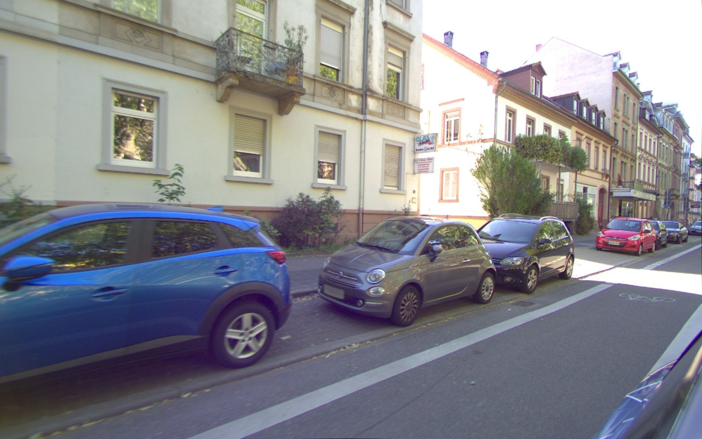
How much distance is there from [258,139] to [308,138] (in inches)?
66.2

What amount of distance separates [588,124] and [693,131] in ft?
173

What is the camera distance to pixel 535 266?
7740mm

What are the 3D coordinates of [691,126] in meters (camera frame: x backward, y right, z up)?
(-65.03, 61.92, 15.24)

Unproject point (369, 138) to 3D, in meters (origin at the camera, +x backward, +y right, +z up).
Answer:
(-13.31, 0.86, 2.69)

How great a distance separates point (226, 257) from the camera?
3565 mm

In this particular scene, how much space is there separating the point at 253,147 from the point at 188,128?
194 centimetres

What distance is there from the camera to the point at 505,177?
18.2 meters

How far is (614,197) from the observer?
3571cm

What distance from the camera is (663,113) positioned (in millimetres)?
48126

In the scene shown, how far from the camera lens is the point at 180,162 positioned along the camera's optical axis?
9.24m

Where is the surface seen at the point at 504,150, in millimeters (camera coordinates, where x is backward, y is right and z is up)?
(-19453, 8496, 3337)

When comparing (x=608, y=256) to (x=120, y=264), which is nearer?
(x=120, y=264)

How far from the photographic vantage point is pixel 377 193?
13658 millimetres

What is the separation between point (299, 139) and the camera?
11.5 metres

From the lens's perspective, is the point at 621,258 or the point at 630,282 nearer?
the point at 630,282

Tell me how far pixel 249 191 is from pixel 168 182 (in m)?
2.35

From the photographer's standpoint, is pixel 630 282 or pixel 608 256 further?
pixel 608 256

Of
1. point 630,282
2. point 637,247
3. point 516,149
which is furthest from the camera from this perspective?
point 516,149

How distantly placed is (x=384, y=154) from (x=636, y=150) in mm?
39377

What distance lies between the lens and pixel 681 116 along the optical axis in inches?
2152

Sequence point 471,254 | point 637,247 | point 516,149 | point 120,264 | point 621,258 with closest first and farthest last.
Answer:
point 120,264
point 471,254
point 621,258
point 637,247
point 516,149

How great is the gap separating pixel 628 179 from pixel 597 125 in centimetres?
1330
